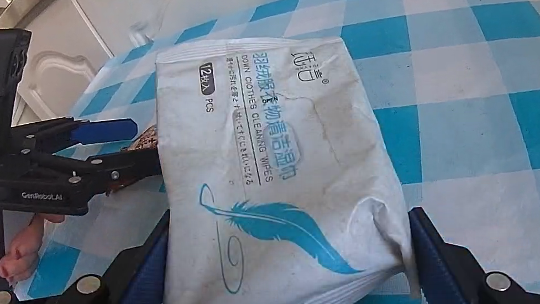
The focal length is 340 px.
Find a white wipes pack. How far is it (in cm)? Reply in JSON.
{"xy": [273, 179], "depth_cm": 10.9}
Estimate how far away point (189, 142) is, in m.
0.125
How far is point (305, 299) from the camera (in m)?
0.085
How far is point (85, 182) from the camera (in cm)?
15.4
